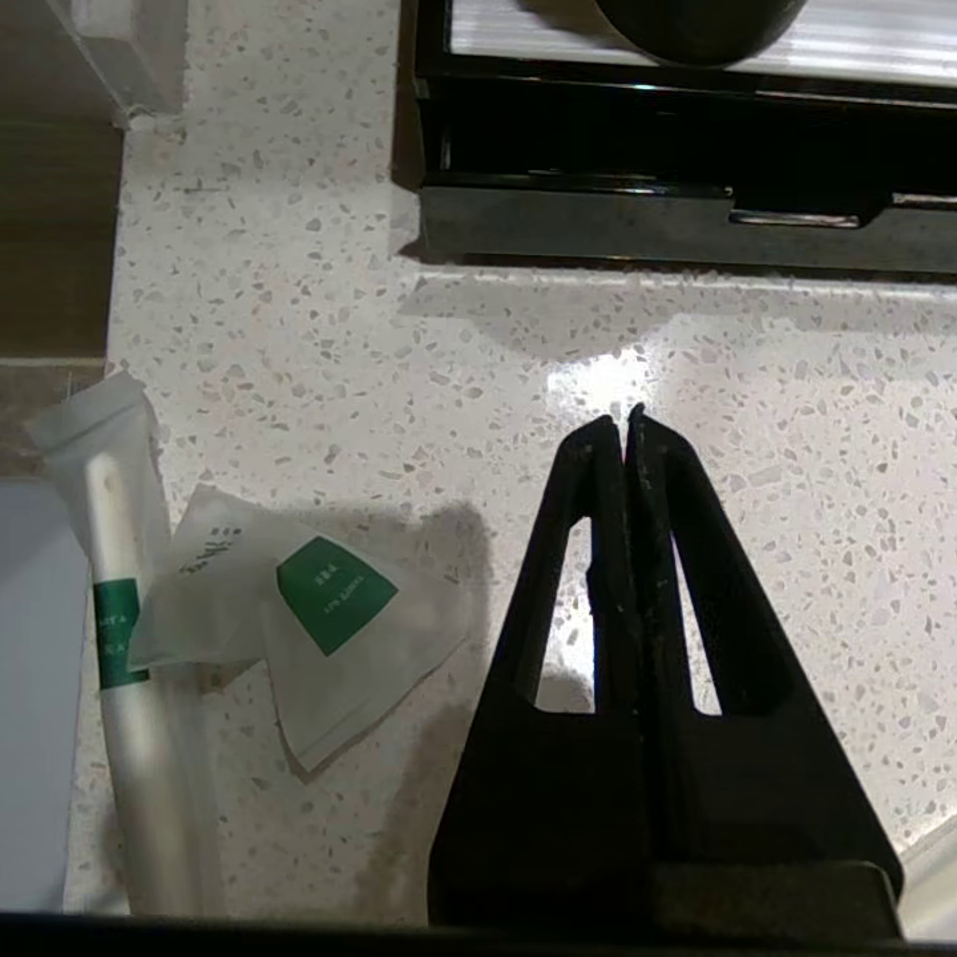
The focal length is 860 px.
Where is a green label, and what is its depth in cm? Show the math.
Position in the image: (334, 589)
Opposite edges: (297, 549), (364, 625)
Apparent span = sqrt((364 - 297)**2 + (625 - 549)**2) = 101 px
Physical span ~ 2.7 cm
Distance from the camera = focal length * physical span / apparent span = 860 * 2.7 / 101 = 23.0 cm
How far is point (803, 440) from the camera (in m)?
0.283
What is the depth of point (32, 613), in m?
0.471
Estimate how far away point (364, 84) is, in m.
0.293
